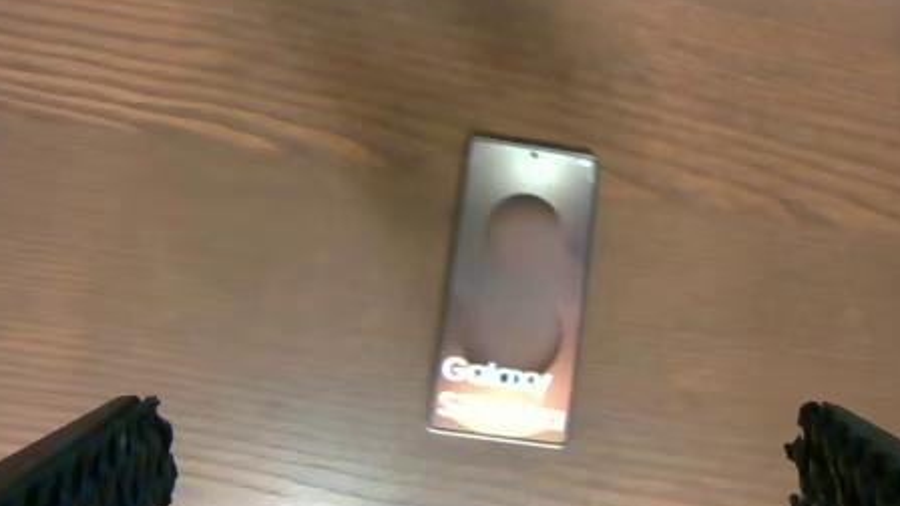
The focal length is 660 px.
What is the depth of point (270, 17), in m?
0.383
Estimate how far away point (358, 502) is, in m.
0.338
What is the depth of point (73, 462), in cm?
7.4
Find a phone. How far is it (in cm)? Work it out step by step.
Pixel: (527, 205)
Opposite edges: (496, 438), (533, 145)
Apparent span = sqrt((533 - 496)^2 + (438 - 145)^2) = 295 px
Actual span ≈ 16.4 cm
Distance = focal length * actual span / apparent span = 660 * 16.4 / 295 = 36.7 cm
